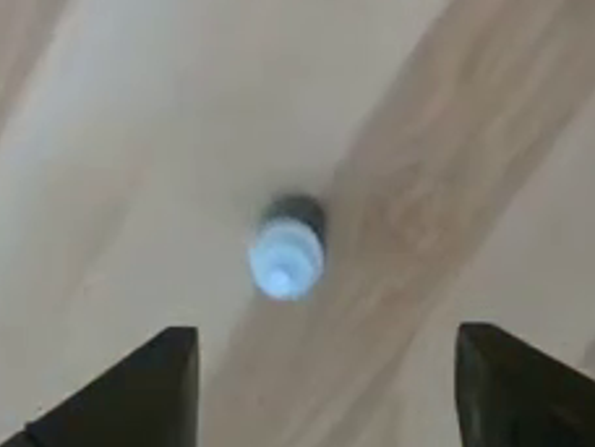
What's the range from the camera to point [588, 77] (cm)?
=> about 22.6 cm
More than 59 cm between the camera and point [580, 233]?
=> no
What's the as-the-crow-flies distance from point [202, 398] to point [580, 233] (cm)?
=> about 12.3 cm
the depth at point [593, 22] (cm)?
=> about 22.2 cm
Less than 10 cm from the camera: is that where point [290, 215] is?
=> no
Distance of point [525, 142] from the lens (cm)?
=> about 23.3 cm
